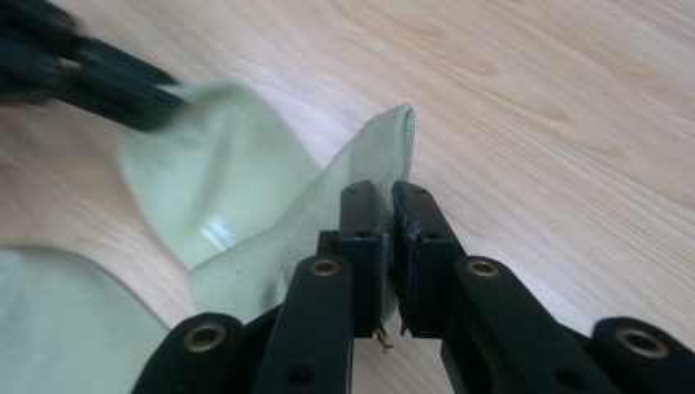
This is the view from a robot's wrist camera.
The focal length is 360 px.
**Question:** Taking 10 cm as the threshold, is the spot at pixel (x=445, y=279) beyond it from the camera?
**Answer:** No.

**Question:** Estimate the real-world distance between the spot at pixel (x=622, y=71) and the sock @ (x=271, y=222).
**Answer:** 23.6 cm.

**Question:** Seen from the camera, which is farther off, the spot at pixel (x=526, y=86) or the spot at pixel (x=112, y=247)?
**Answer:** The spot at pixel (x=526, y=86).

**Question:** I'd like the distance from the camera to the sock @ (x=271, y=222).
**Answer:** 17.4 cm.

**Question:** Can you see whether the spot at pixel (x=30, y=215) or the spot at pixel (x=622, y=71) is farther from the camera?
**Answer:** The spot at pixel (x=622, y=71).

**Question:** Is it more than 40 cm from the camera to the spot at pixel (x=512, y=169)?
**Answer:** No.

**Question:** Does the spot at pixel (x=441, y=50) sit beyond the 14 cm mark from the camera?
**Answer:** Yes.

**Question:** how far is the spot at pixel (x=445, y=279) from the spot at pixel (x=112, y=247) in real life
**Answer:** 16.0 cm.

